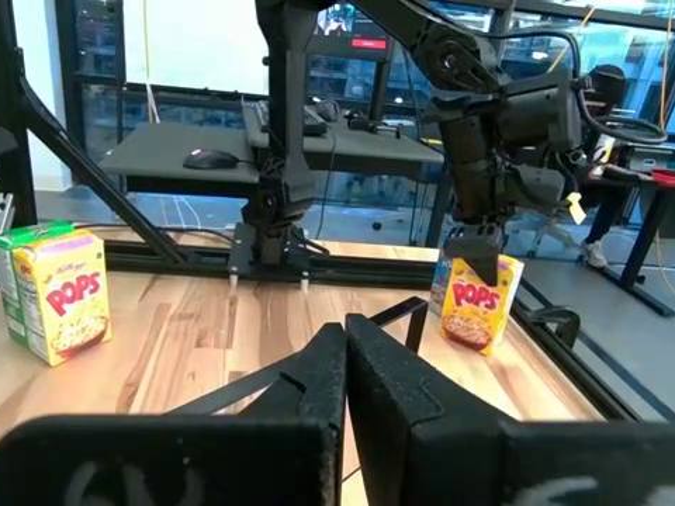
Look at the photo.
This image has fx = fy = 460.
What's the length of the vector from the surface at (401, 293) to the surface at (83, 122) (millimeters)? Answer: Roughly 3444 millimeters
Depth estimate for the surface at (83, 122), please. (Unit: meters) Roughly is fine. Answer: Roughly 3.31 meters
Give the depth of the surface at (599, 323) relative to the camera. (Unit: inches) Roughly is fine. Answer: Roughly 106 inches
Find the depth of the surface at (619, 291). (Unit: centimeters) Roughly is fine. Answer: Roughly 316 centimeters
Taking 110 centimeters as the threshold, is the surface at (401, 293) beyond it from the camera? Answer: No
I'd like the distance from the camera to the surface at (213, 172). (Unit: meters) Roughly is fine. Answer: Roughly 1.00 meters
